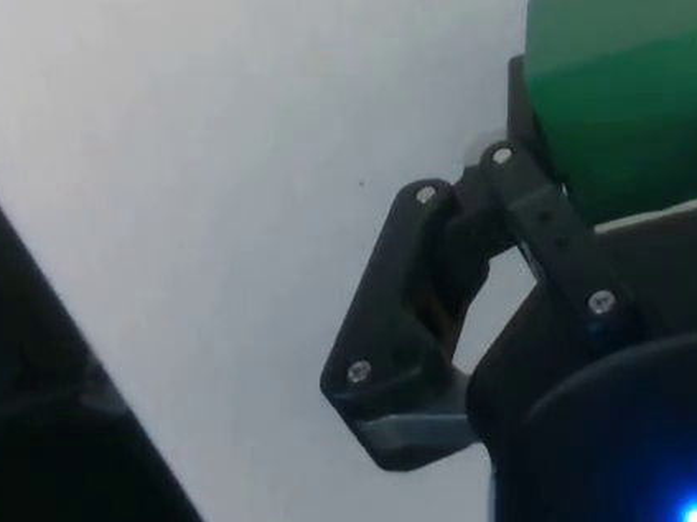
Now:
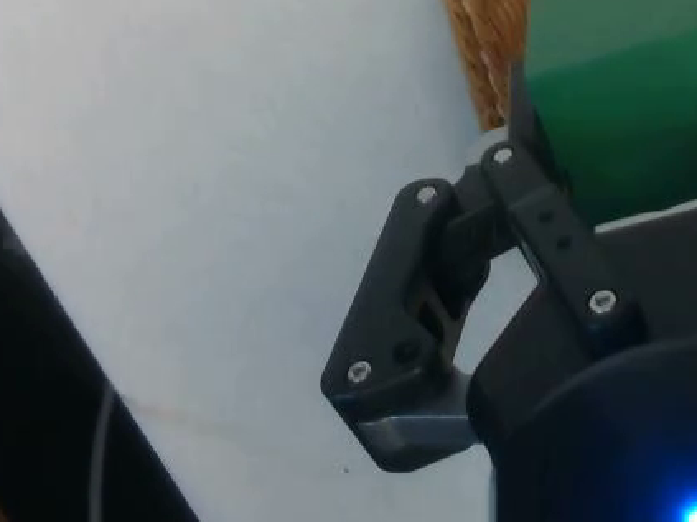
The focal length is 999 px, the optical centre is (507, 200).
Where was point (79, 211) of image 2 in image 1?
[256, 494]
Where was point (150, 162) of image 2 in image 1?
[325, 455]
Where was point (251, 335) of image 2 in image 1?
out of view
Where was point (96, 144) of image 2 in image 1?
[277, 442]
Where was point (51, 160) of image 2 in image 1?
[235, 455]
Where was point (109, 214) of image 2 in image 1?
[282, 497]
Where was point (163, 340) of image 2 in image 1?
out of view
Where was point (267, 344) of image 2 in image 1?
out of view
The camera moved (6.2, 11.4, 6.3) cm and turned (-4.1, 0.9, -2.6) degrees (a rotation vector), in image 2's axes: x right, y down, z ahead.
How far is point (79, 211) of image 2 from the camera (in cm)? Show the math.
In image 1: (256, 494)
Lens distortion: small
With the camera's turn undone = (256, 494) rotated by (4.1, -0.9, 2.6) degrees = (233, 407)
Disparity in y = 407 − 211 = 196 px
Pixels from centre = 407 − 200 = 207 px
Depth = (focal length × move down − pixels from centre × move ahead) ÷ disparity = (999 × 11.4 − 207 × 6.3) ÷ 196 = (11388.6 − 1304.1) ÷ 196 = 10084.5 ÷ 196 = 51.5 cm
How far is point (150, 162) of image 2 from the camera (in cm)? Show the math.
In image 1: (325, 455)
Lens distortion: small
With the camera's turn undone = (325, 455) rotated by (4.1, -0.9, 2.6) degrees = (302, 372)
Disparity in y = 372 − 162 = 210 px
Pixels from centre = 372 − 200 = 172 px
Depth = (focal length × move down − pixels from centre × move ahead) ÷ disparity = (999 × 11.4 − 172 × 6.3) ÷ 210 = (11388.6 − 1083.6) ÷ 210 = 10305 ÷ 210 = 49.1 cm
